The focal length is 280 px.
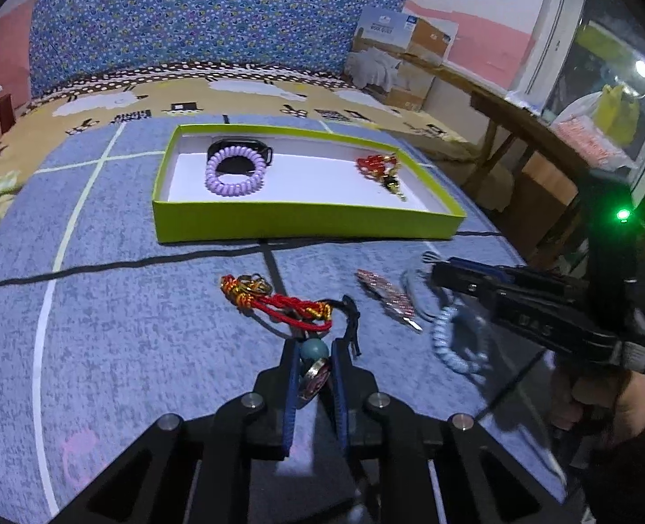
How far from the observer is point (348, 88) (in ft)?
3.865

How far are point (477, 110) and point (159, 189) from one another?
0.632m

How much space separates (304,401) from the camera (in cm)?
11.9

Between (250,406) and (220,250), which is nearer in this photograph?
(250,406)

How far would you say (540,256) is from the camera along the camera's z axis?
0.944 meters

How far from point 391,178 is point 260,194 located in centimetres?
15.7

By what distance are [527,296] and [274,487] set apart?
0.530 ft

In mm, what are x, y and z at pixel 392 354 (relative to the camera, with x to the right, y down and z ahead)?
(42, 55, 154)

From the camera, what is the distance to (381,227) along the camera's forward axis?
0.220 meters

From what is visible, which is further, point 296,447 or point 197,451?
point 296,447

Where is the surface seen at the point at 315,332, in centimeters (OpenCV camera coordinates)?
(-0.4, 3.7, 14.3)

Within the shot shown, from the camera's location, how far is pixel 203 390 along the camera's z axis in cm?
11.1

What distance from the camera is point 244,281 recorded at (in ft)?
0.496

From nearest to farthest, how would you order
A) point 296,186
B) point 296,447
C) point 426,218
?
point 296,447
point 426,218
point 296,186

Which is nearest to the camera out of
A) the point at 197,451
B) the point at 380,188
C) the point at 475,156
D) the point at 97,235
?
the point at 197,451

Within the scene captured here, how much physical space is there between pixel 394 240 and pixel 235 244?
135mm

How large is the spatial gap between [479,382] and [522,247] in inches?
48.05

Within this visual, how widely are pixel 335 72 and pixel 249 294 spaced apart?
5.237 ft

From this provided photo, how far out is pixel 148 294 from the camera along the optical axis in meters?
0.135

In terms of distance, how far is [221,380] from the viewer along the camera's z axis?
117mm

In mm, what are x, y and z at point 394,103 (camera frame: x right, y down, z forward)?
(356, -784, 1164)

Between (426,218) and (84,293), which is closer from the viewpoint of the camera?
(84,293)

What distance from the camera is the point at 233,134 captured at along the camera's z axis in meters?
0.260
